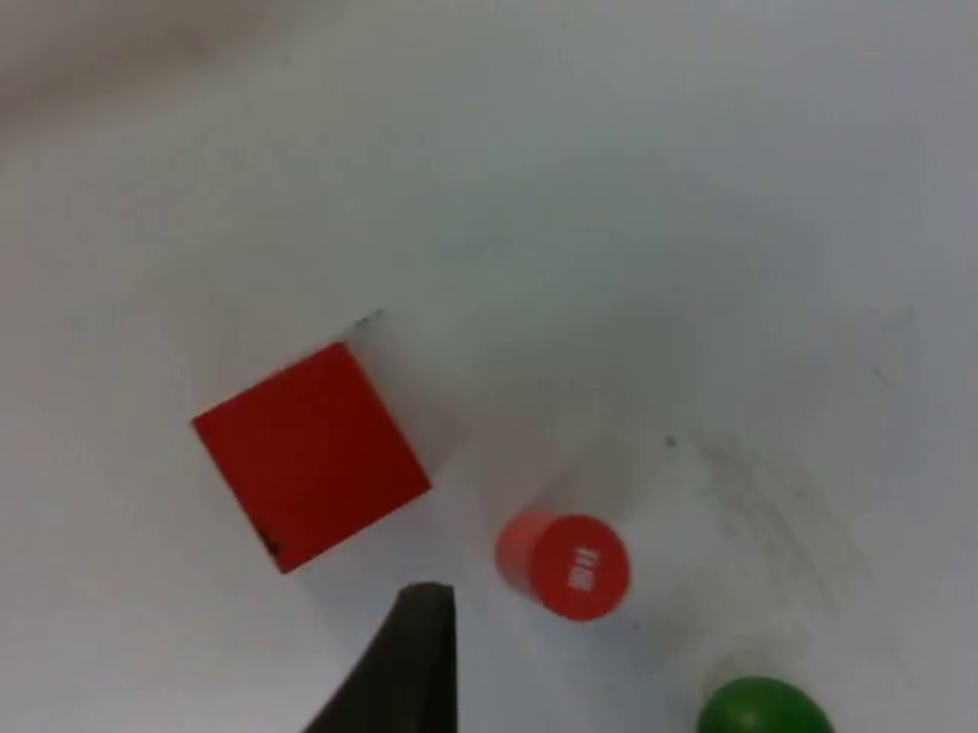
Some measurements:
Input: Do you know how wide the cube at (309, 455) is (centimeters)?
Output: 4.8 cm
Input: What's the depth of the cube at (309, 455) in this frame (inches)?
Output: 10.1 in
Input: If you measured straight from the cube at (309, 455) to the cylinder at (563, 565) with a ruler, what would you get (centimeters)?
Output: 7.6 cm
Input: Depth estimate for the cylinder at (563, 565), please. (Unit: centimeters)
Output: 25.5 cm
